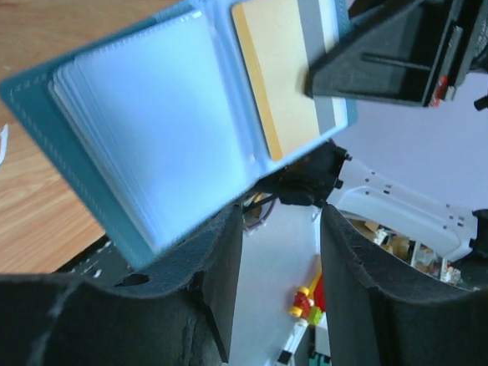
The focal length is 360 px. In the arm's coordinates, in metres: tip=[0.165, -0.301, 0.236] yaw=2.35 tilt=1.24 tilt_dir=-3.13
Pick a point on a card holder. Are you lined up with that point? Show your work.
Card holder: pixel (32, 90)
Where the gripper would land if lowered vertically: (189, 198)
Offset right in the picture ≈ -0.060 m
Offset up in the picture ≈ 0.046 m
Picture right, in the arm's axes = (cos(yaw), sin(yaw)) = (cos(2.35), sin(2.35)) = (-0.703, 0.711)
Picture up, in the arm's axes = (-sin(yaw), cos(yaw)) = (-0.711, -0.703)
Move = offset right · picture right + offset up · picture up = -0.060 · (-0.703, 0.711) + 0.046 · (-0.711, -0.703) = (0.009, -0.075) m
New position = tip + move = (0.165, -0.301) + (0.009, -0.075) = (0.174, -0.376) m
Length of the move = √(0.009² + (-0.075)²) = 0.076 m
Lined up (within 0.02 m)? 0.076 ≥ 0.02, so no
